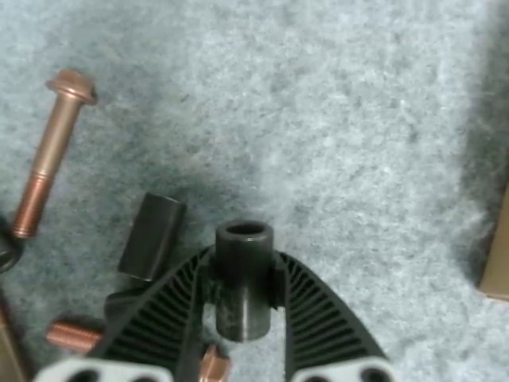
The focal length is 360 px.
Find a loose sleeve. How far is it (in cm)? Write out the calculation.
Position in the image: (151, 238)
Opposite edges: (138, 279), (167, 196)
Size in pixels = √((167 - 138)² + (279 - 196)²) = 88 px
Physical size ≈ 3.3 cm
Distance from the camera = focal length · physical size / size in pixels = 360 · 3.3 / 88 = 13.5 cm
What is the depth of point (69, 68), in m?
0.168
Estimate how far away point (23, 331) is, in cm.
14.5
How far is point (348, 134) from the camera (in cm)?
16.0
